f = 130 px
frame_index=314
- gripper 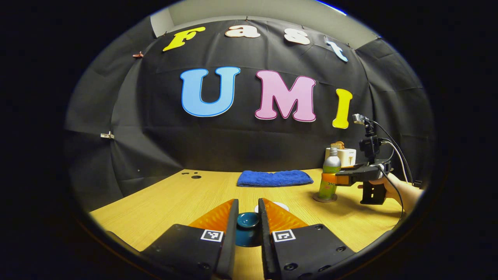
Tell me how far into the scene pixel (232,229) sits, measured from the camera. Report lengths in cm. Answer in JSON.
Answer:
{"result_cm": 6.9}
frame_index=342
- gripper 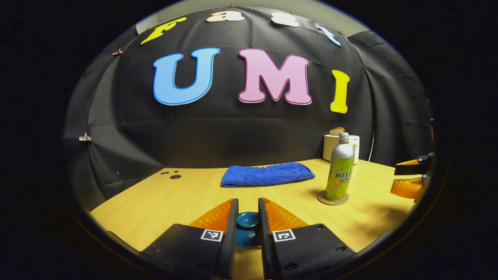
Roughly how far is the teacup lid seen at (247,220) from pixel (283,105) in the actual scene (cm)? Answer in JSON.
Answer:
{"result_cm": 55.7}
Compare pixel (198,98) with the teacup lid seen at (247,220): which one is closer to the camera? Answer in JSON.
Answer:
{"result": "teacup lid seen at (247,220)"}
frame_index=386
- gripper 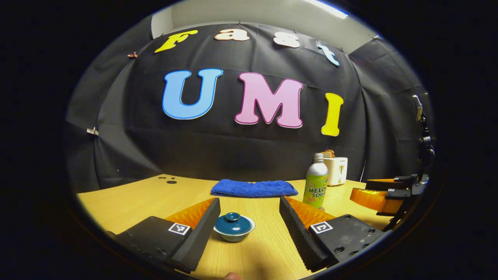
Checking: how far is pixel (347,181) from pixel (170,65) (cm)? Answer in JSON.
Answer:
{"result_cm": 131.8}
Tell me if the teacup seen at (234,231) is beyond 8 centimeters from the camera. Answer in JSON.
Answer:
{"result": true}
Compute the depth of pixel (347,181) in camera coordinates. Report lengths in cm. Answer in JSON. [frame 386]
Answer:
{"result_cm": 52.9}
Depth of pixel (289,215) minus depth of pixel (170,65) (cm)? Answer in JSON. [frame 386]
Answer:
{"result_cm": -40.7}
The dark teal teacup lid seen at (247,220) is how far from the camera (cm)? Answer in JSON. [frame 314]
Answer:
{"result_cm": 9.9}
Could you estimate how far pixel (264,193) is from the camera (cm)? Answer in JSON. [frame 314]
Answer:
{"result_cm": 44.1}
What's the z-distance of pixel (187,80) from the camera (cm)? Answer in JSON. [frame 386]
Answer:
{"result_cm": 53.9}
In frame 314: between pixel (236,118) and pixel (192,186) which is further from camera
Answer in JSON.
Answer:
{"result": "pixel (236,118)"}
